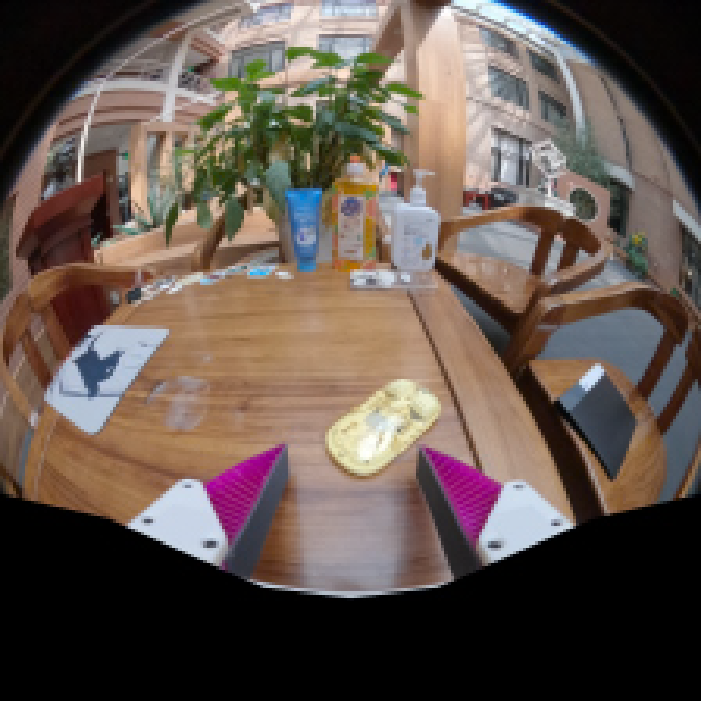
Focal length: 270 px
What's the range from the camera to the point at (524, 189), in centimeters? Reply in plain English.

Seen from the camera, the point at (524, 189) lies at a depth of 422.5 cm.

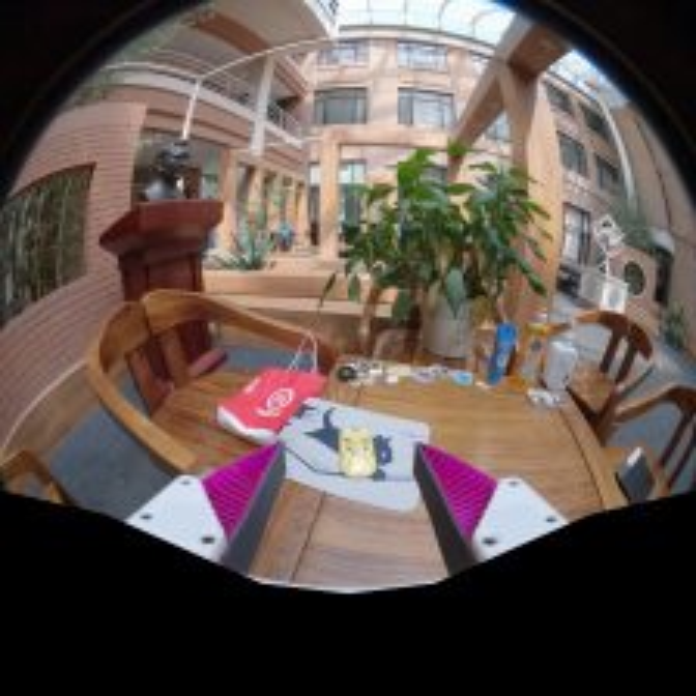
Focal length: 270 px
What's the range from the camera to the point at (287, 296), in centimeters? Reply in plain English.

Seen from the camera, the point at (287, 296) lies at a depth of 223.7 cm.

